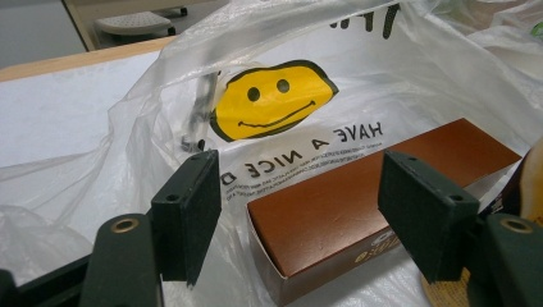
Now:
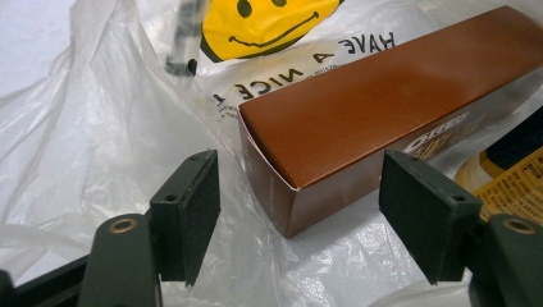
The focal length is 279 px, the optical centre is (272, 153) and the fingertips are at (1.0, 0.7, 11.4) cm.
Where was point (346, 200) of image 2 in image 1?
[331, 276]
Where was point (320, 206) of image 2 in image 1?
[306, 285]
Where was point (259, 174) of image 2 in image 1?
[259, 253]
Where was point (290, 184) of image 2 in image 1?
[281, 273]
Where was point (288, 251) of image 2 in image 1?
out of view
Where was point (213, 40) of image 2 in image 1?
[224, 124]
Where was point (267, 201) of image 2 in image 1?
[264, 276]
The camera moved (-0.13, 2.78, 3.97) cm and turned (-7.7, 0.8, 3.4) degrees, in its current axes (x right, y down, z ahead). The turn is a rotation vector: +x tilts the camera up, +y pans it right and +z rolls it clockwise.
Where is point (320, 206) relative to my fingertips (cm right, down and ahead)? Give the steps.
In image 1: (306, 285)
Lens distortion: small
With the camera's turn undone = (306, 285) rotated by (7.7, -0.8, -3.4) degrees = (307, 239)
Disparity in y = 239 - 206 = 33 px
Pixels from centre = 239 - 153 = 86 px
Depth = (focal length × move down - pixels from centre × move ahead) / disparity = (279 × 2.78 - 86 × 3.97) / 33 = (775.62 - 341.42) / 33 = 434.2 / 33 = 13.2 cm
Right of the camera = (x - centre x) × depth / focal length = (320 - 272) × 13.2 / 279 = 2.3 cm
Down from the camera = (y - centre y) × depth / focal length = (206 - 153) × 13.2 / 279 = 2.5 cm
From the fingertips = (right, down, depth) - fingertips = (2.3, 2.5, 13.2) - (1.0, 0.7, 11.4) = (1.3, 1.8, 1.8) cm
Between the fingers? no
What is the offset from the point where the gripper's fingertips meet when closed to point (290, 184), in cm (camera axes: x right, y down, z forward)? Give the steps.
In image 1: (281, 273)
Lens distortion: small
With the camera's turn undone = (281, 273) rotated by (7.7, -0.8, -3.4) degrees = (282, 230)
Disparity in y = 230 - 184 = 46 px
Pixels from centre = 230 - 153 = 77 px
Depth = (focal length × move down - pixels from centre × move ahead) / disparity = (279 × 2.78 - 77 × 3.97) / 46 = (775.62 - 305.69) / 46 = 469.93 / 46 = 10.2 cm
Right of the camera = (x - centre x) × depth / focal length = (290 - 272) × 10.2 / 279 = 0.7 cm
Down from the camera = (y - centre y) × depth / focal length = (184 - 153) × 10.2 / 279 = 1.1 cm
From the fingertips = (right, down, depth) - fingertips = (0.7, 1.1, 10.2) - (1.0, 0.7, 11.4) = (-0.3, 0.4, -1.2) cm
Between the fingers? yes
